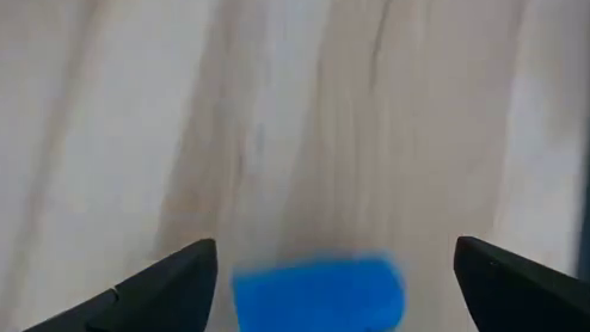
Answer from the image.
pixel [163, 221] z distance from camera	150 mm
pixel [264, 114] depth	165 mm
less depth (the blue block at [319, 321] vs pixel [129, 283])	pixel [129, 283]
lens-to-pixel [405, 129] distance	179 mm
